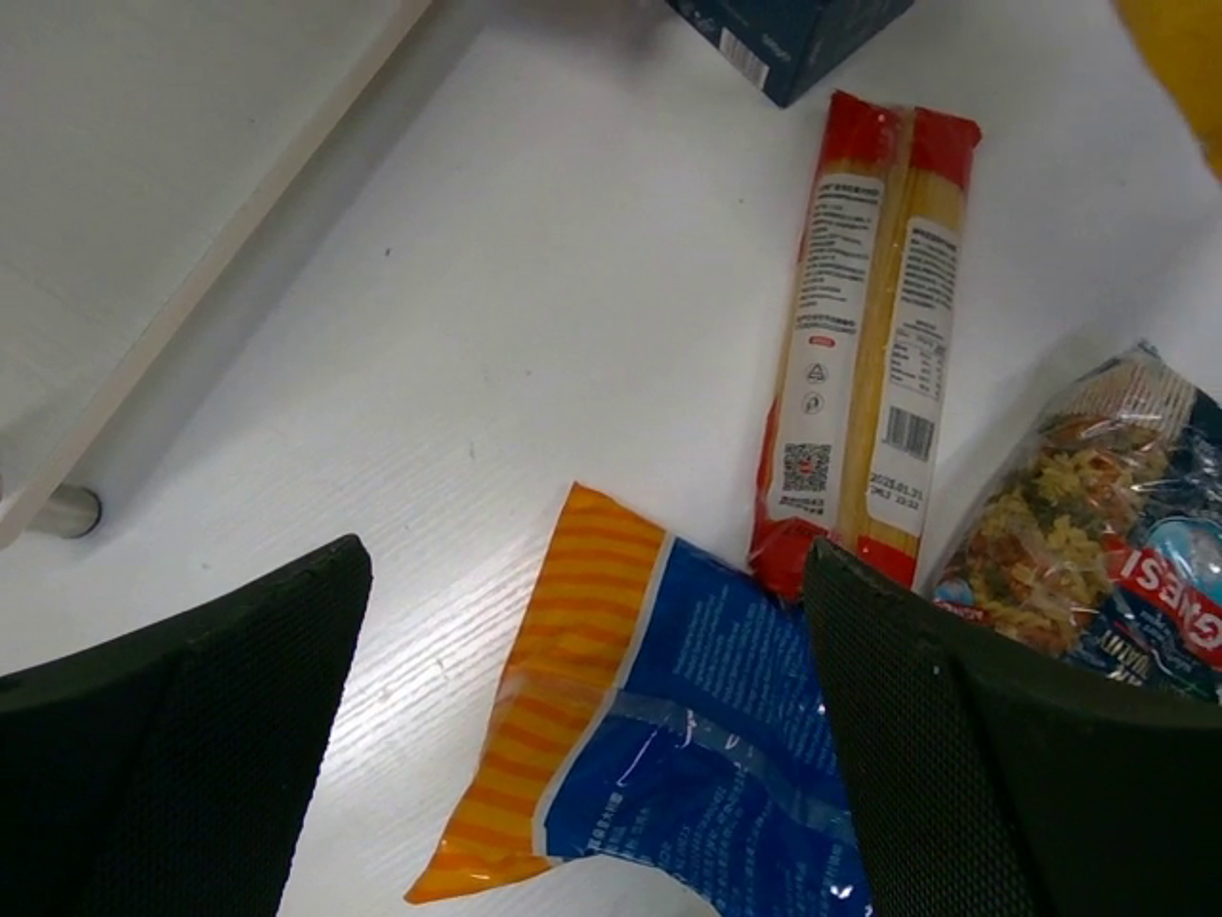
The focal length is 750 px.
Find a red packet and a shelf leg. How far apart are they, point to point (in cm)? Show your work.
Red packet: at (863, 333), depth ≈ 36.3 cm
Shelf leg: at (69, 509), depth ≈ 35.3 cm
Difference in the image plane ≈ 39.0 cm
Depth difference = 36.3 - 35.3 = 1.0 cm
Straight-line distance = sqrt(difference in the image plane^2 + depth difference^2) = sqrt(39.0^2 + 1.0^2) = 39.0 cm
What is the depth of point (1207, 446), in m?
0.318
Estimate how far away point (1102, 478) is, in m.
0.322
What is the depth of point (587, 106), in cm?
42.0
